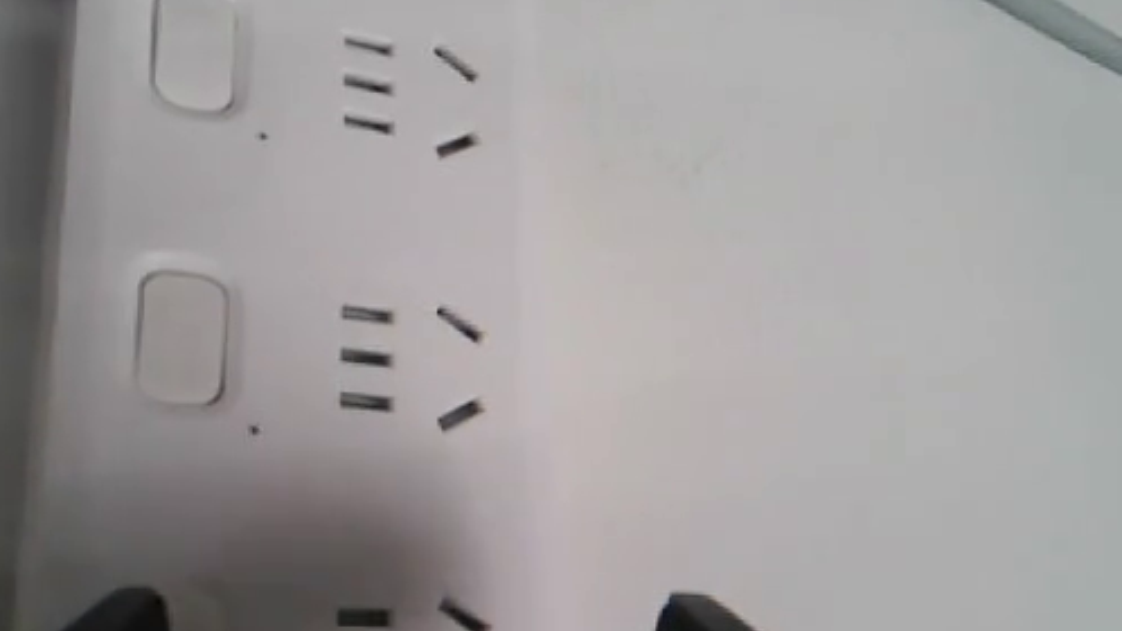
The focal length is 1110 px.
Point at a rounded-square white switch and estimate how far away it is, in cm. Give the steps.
Pixel: (183, 305)
Endpoints: (182, 273), (182, 404)
Apparent span = 404 - 273 = 131 px
True span ≈ 1.7 cm
Distance = focal length * true span / apparent span = 1110 * 1.7 / 131 = 14.4 cm
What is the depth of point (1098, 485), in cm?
23.5
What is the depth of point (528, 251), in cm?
16.1
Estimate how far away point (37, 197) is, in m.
0.165
